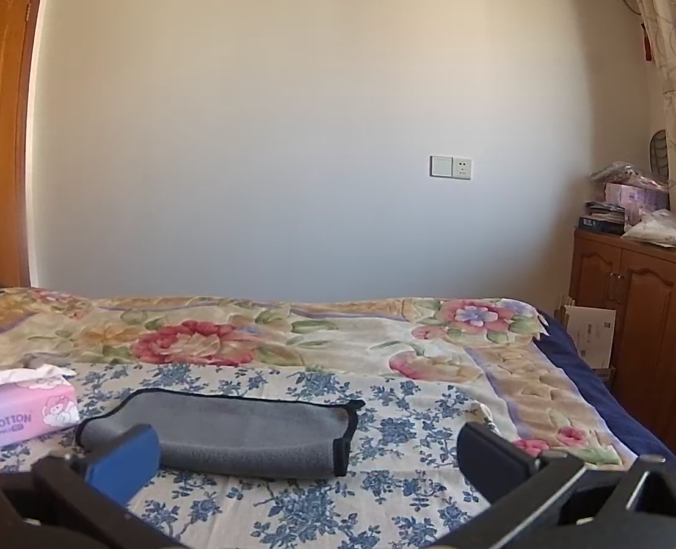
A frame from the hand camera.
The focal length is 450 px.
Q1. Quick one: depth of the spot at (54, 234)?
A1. 179.6 cm

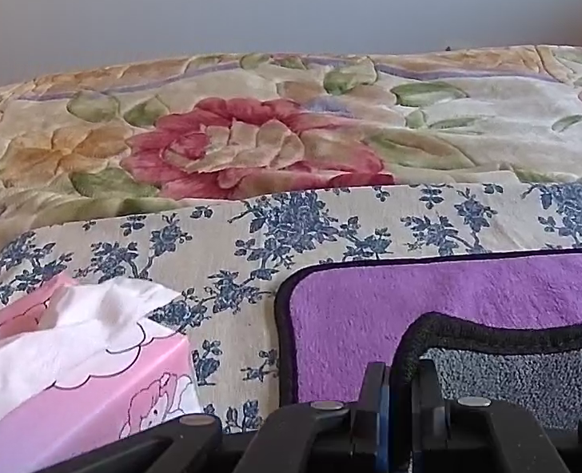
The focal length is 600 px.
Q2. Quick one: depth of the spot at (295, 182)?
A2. 50.0 cm

